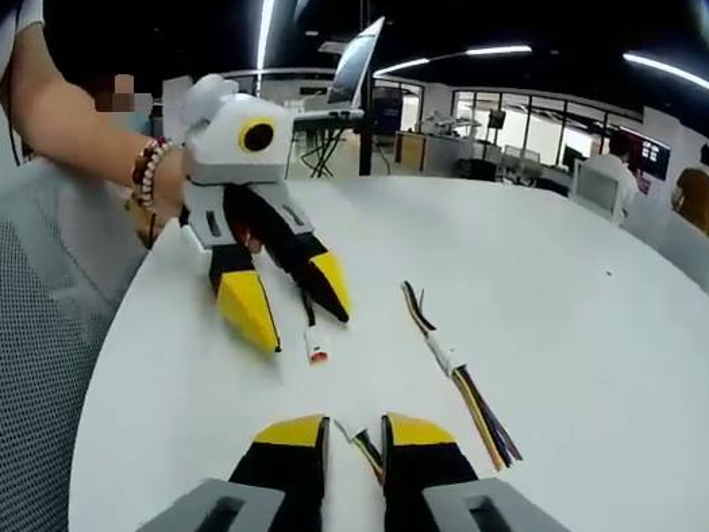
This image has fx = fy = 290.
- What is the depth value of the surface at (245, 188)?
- It's about 20.6cm away.
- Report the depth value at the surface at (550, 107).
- Roughly 419.9cm.
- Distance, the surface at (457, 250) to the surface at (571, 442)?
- I'd say 24.1cm.
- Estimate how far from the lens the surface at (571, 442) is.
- 10.6cm from the camera.
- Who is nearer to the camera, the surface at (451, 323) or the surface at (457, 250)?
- That would be the surface at (451, 323).
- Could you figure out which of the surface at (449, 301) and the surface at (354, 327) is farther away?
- It's the surface at (449, 301).
